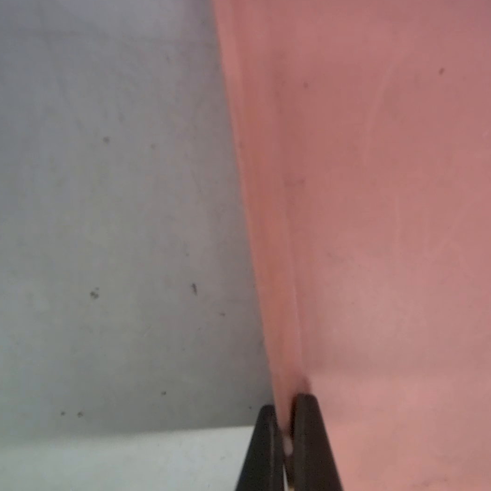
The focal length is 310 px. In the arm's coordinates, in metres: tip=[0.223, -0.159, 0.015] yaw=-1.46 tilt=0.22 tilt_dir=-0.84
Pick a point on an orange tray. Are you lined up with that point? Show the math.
Orange tray: pixel (467, 106)
Going straight down, the gripper lands at: (264, 412)
Gap right in the picture: about 0.046 m
Gap up in the picture: about 0.081 m
Picture right, in the arm's axes = (cos(yaw), sin(yaw)) = (cos(-1.46), sin(-1.46)) = (0.111, -0.994)
Picture up, in the arm's axes = (-sin(yaw), cos(yaw)) = (0.994, 0.111)
Move = gap right * picture right + gap up * picture up = 0.046 * (0.111, -0.994) + 0.081 * (0.994, 0.111) = (0.086, -0.037) m
New position = tip + move = (0.223, -0.159) + (0.086, -0.037) = (0.309, -0.196) m
Length of the move = sqrt(0.086^2 + (-0.037)^2) = 0.094 m
Lined up (within 0.02 m)? 0.094 >= 0.02, so no
